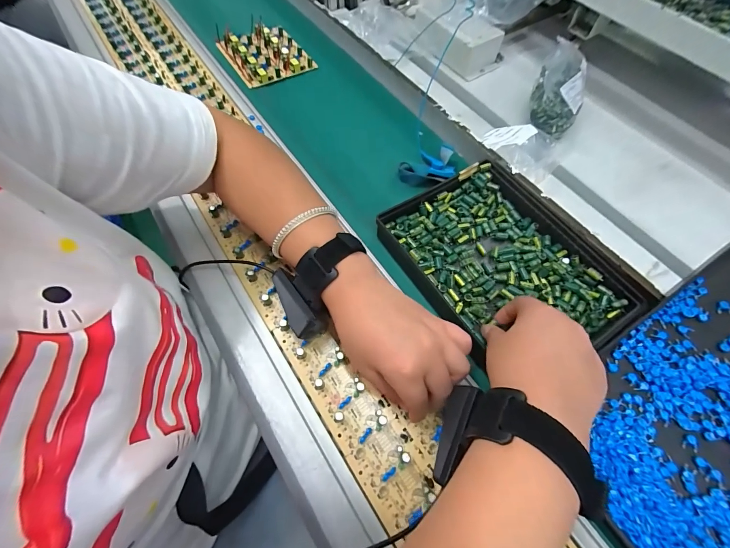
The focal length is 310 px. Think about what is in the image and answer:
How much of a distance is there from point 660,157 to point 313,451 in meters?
0.79

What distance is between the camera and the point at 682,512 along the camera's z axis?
0.24 m

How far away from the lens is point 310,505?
249mm

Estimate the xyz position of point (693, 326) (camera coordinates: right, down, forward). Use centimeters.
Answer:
(29.7, 4.8, 28.1)

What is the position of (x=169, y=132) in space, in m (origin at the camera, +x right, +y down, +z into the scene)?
(-0.148, -0.107, 0.237)

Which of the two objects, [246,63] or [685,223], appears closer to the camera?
[246,63]

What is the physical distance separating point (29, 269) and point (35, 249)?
1.1cm

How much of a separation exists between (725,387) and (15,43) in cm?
54.7

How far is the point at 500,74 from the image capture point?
0.73m

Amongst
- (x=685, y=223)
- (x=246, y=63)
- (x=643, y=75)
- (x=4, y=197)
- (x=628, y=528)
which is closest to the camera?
(x=4, y=197)

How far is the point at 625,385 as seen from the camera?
0.904 ft

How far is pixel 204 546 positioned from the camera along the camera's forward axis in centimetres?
34.2

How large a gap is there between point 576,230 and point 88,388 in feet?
1.43

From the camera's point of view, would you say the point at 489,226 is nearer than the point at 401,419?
No

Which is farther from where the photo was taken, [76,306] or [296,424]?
[296,424]

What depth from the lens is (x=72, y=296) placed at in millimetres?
185

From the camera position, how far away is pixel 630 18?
23.31 inches

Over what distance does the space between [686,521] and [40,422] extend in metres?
0.44

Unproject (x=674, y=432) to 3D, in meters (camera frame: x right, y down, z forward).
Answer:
(0.259, 0.133, 0.260)

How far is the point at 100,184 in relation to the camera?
0.726 feet

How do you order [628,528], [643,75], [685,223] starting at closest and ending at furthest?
[628,528], [685,223], [643,75]

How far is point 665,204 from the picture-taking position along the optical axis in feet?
1.92

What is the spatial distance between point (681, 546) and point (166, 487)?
0.39 m
